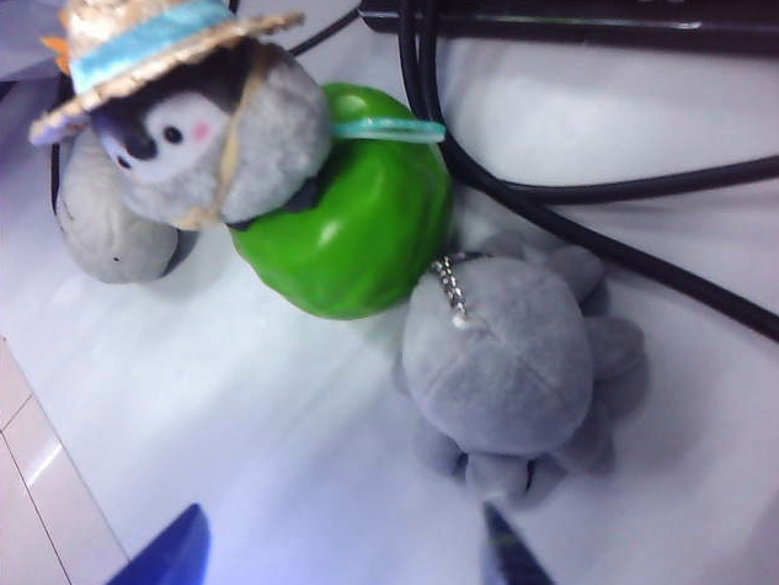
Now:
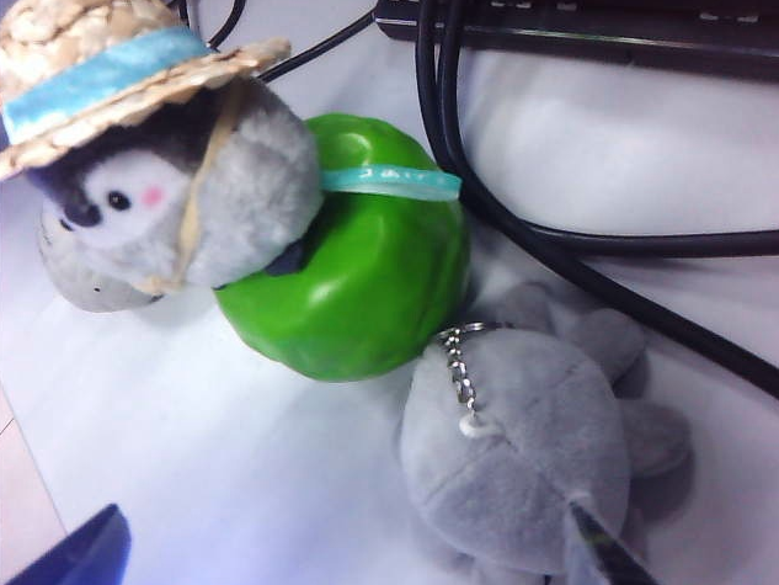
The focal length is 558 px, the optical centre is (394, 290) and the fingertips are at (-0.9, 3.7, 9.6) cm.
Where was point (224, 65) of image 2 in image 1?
[258, 23]
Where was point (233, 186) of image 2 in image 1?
[266, 119]
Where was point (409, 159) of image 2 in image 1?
[401, 114]
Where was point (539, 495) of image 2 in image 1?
[519, 374]
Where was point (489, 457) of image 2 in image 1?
[477, 348]
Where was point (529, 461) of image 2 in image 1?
[510, 347]
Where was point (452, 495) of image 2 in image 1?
[448, 381]
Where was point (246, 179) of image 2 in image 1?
[277, 113]
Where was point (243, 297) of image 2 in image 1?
[263, 239]
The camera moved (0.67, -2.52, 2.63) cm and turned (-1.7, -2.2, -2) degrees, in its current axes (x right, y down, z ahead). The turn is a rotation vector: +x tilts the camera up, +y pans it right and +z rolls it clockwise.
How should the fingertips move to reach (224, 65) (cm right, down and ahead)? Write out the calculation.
Match in image 1: (258, 23)
Lens distortion: small
Without the rotation = (258, 23) rotated by (1.7, 2.2, 2) degrees = (288, 0)
Disparity in y = 0 − 65 = -65 px
Pixels from centre = 0 − 290 = -290 px
Depth = (focal length × move down − pixels from centre × move ahead) ÷ disparity = (558 × (-2.52) − (-290) × 2.63) ÷ (-65) = (-1406.16 − (-762.7)) ÷ (-65) = -643.46 ÷ (-65) = 9.9 cm
Right of the camera = (x − centre x) × depth ÷ focal length = (224 − 394) × 9.9 ÷ 558 = -3.0 cm
Down from the camera = (y − centre y) × depth ÷ focal length = (65 − 290) × 9.9 ÷ 558 = -4.0 cm
From the fingertips = (right, down, depth) − fingertips = (-3.0, -4.0, 9.9) − (-0.9, 3.7, 9.6) = (-2.1, -7.7, 0.3) cm
Between the fingers? no
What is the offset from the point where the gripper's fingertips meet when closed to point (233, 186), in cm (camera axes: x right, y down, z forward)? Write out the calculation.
Match in image 1: (266, 119)
Lens distortion: small
Without the rotation = (266, 119) rotated by (1.7, 2.2, 2) degrees = (294, 98)
Disparity in y = 98 − 186 = -88 px
Pixels from centre = 98 − 290 = -192 px
Depth = (focal length × move down − pixels from centre × move ahead) ÷ disparity = (558 × (-2.52) − (-192) × 2.63) ÷ (-88) = (-1406.16 − (-504.96)) ÷ (-88) = -901.2 ÷ (-88) = 10.2 cm
Right of the camera = (x − centre x) × depth ÷ focal length = (233 − 394) × 10.2 ÷ 558 = -2.9 cm
Down from the camera = (y − centre y) × depth ÷ focal length = (186 − 290) × 10.2 ÷ 558 = -1.9 cm
From the fingertips = (right, down, depth) − fingertips = (-2.9, -1.9, 10.2) − (-0.9, 3.7, 9.6) = (-2.0, -5.6, 0.6) cm
Between the fingers? no
